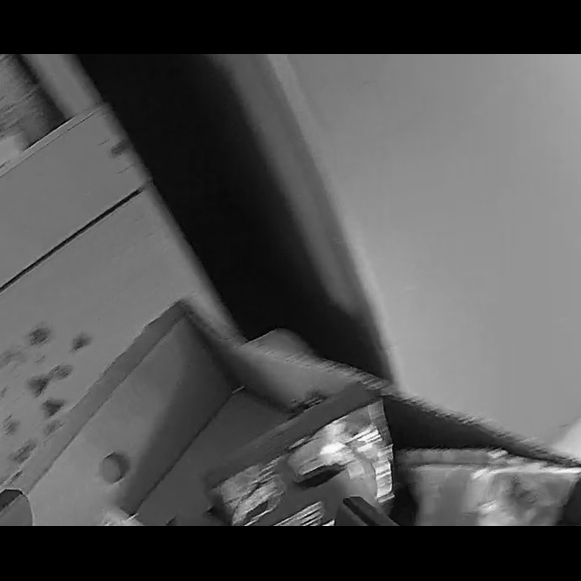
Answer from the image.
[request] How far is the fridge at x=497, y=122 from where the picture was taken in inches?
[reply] 13.6
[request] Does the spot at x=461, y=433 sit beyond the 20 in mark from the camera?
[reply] No.
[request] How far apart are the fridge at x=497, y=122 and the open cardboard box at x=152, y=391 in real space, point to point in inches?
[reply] 10.0
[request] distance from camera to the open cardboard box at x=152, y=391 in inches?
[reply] 13.7
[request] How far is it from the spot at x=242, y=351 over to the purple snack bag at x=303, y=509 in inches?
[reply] 5.4
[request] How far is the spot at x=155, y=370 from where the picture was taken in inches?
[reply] 13.7
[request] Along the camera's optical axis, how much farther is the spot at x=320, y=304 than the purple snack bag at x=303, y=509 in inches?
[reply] 10.2
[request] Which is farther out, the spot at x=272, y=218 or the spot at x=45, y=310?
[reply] spot at x=272, y=218
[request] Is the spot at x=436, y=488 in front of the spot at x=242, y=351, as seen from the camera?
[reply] Yes.
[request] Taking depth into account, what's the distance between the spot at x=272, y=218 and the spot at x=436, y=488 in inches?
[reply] 10.8
